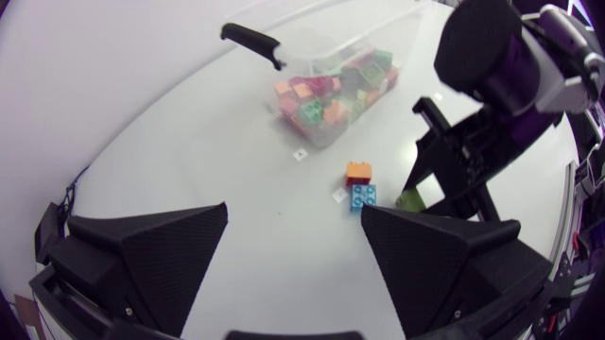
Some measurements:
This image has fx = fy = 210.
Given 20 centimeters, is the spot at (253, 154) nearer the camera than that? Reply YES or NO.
NO
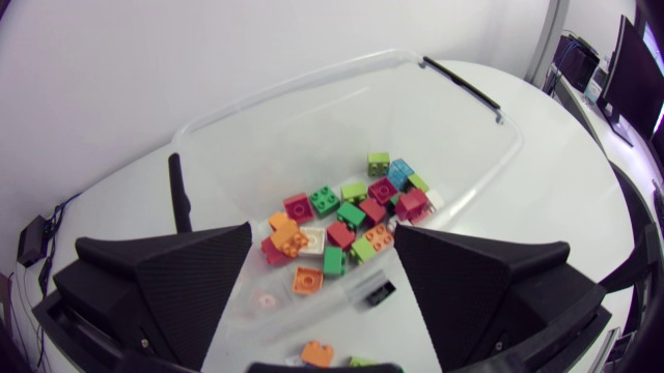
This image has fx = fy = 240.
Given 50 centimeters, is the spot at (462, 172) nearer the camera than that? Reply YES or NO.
YES
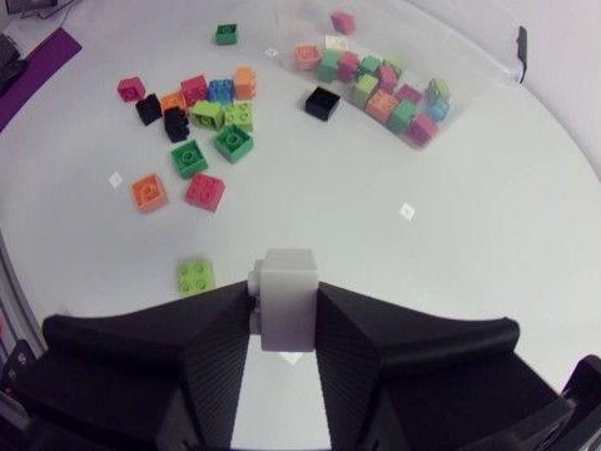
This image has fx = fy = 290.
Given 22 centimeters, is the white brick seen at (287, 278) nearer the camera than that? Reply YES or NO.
YES
